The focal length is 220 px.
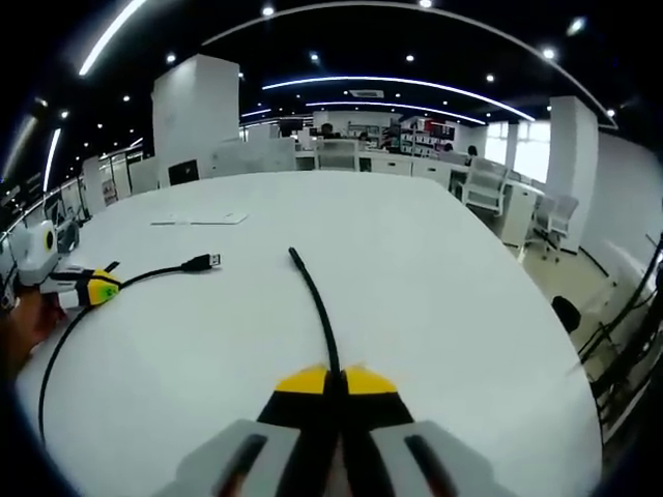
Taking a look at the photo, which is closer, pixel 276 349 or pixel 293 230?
pixel 276 349

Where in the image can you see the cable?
(320, 305)

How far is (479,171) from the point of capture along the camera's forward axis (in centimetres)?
166.1

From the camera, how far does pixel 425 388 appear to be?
11.1 centimetres

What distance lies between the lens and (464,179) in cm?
185.6

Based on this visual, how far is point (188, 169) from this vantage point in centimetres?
212.8

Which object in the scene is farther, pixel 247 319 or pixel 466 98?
pixel 466 98

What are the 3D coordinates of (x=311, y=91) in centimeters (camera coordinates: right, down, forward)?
(-62.4, -476.3, 463.6)

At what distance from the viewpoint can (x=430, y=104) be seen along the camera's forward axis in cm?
465.0

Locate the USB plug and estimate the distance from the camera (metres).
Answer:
(204, 261), 0.222 metres

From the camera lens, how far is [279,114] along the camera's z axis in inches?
206.40

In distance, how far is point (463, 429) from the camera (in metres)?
0.081

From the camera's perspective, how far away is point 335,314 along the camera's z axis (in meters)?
0.171

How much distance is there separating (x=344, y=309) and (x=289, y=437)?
0.426 feet

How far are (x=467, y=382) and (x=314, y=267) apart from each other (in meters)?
0.178

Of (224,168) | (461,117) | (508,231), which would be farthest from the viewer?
(461,117)

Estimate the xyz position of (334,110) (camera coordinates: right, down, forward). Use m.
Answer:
(0.006, -4.293, 5.015)

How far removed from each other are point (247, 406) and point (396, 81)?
564.9 cm

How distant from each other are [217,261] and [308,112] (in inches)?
255.04
